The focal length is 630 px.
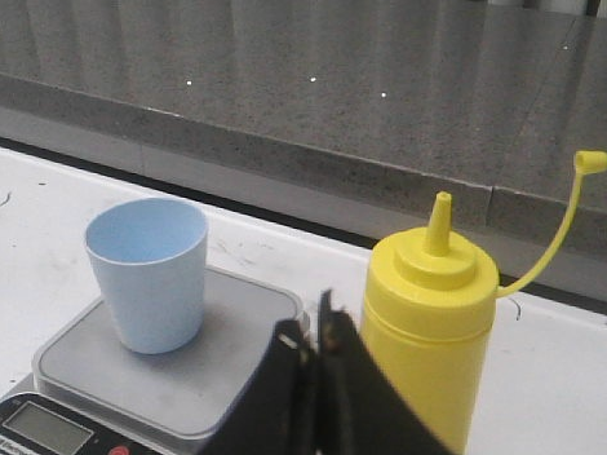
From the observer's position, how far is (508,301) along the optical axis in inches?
21.33

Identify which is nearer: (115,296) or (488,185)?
(115,296)

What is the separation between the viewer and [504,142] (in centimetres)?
58.5

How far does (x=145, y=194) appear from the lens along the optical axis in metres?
0.67

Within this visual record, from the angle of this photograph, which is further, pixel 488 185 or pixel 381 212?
pixel 381 212

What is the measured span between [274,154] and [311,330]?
48.7cm

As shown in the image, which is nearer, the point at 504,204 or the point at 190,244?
the point at 190,244

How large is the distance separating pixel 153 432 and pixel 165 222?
5.16 inches

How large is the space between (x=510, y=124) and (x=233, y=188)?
28.1 cm

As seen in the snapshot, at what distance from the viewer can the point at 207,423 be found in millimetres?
386

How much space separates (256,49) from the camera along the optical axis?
0.79 m

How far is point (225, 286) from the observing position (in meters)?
0.49

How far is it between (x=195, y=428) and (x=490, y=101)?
462 mm

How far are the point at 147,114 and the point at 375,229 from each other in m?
0.25

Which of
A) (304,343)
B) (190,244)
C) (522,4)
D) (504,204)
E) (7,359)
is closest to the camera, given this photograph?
(304,343)

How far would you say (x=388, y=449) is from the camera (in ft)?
0.24

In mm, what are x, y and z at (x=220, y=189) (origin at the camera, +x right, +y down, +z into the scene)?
(-85, -39, 647)

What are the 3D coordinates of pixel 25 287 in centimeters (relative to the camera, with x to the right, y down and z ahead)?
(-23.3, 5.0, 54.0)

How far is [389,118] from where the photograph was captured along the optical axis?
2.042 feet

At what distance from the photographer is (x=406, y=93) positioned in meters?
0.68

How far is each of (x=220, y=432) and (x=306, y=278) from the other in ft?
1.58

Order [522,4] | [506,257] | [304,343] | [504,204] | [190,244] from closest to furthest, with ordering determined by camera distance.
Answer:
[304,343] → [190,244] → [504,204] → [506,257] → [522,4]

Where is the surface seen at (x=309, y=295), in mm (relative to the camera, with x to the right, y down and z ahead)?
(5, 57, 542)
